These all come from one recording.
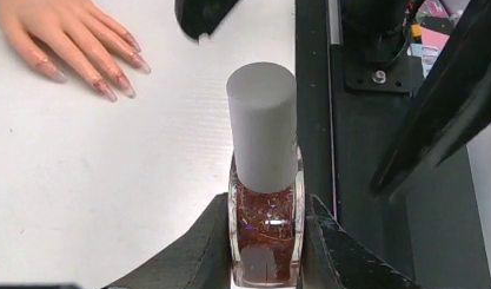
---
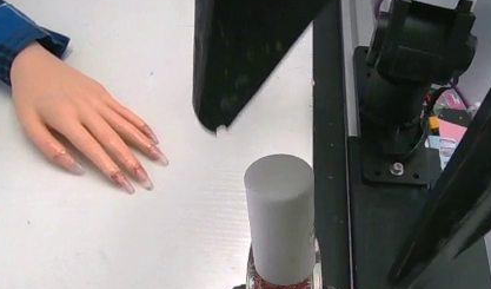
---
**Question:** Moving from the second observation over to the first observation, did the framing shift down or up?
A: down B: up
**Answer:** A: down

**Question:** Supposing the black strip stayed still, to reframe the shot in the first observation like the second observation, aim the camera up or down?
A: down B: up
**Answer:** B: up

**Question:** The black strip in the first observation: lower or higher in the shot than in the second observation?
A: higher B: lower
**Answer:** A: higher

